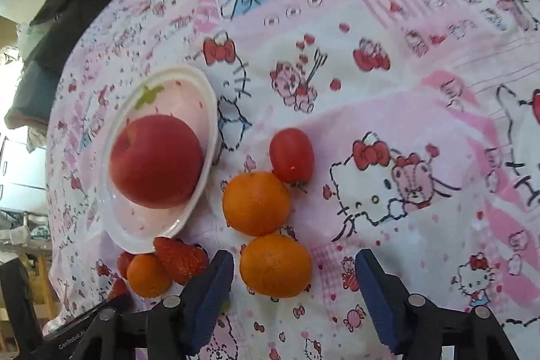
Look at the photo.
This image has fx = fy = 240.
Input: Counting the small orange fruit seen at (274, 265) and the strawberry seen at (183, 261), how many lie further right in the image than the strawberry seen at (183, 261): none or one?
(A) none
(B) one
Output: B
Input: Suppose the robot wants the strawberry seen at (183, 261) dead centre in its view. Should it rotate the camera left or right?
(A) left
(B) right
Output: A
